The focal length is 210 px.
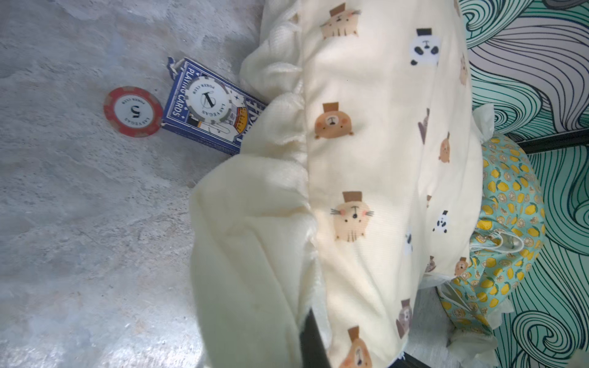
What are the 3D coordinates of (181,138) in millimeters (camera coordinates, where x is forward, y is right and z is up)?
(189, -101, 41)

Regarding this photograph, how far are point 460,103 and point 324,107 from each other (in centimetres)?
21.0

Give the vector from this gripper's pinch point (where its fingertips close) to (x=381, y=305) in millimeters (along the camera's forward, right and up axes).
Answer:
(52, 64, -29)

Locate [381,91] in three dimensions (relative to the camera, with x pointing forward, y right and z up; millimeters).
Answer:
(152, 67, 66)

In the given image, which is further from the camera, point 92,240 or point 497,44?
point 497,44

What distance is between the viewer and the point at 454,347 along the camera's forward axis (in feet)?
1.289

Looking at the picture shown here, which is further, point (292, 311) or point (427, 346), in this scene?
point (427, 346)

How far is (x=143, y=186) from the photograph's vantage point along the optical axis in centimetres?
17.1

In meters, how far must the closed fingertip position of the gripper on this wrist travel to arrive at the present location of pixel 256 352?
0.023

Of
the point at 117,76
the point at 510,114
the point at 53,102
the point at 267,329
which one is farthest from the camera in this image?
the point at 510,114

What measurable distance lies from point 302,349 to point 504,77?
74.4cm

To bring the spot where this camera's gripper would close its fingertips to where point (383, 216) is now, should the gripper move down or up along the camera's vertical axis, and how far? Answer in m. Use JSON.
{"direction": "up", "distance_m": 0.029}

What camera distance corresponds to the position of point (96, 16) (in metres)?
0.165

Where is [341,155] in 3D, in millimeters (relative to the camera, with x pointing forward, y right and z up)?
(148, 36, 21)

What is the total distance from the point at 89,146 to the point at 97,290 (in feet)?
0.330

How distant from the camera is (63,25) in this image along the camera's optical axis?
0.506ft

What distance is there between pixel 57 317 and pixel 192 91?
0.591 feet

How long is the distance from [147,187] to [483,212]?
0.575 metres

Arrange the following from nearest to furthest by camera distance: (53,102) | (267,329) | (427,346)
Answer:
(267,329) → (53,102) → (427,346)

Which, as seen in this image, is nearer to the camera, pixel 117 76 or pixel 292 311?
pixel 292 311

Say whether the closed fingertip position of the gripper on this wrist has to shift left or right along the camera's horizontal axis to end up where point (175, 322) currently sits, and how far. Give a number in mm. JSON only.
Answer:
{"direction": "left", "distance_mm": 98}

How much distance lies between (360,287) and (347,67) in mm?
145

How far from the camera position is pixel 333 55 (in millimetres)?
150

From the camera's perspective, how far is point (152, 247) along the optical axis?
0.170 metres

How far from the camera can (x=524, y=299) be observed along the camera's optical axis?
560 millimetres

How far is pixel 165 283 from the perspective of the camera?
6.80 inches

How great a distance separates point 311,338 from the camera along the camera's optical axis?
2.71 inches
